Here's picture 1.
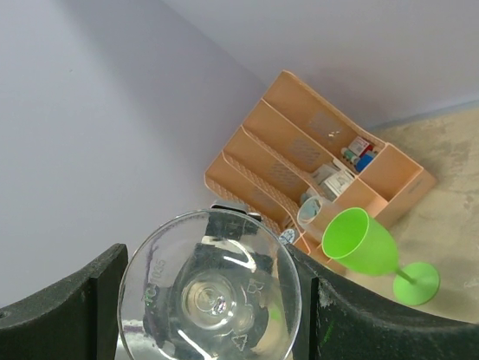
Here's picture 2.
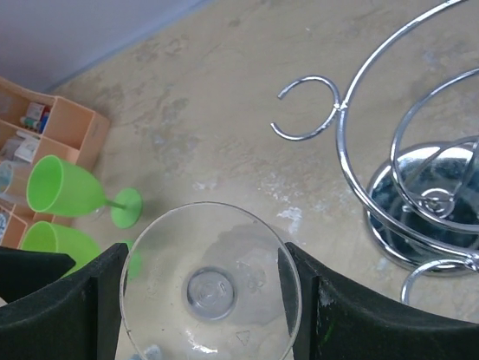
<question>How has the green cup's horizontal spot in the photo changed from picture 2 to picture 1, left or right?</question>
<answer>right</answer>
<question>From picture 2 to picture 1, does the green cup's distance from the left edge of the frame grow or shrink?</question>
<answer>grow</answer>
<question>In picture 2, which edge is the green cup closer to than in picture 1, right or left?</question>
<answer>left</answer>
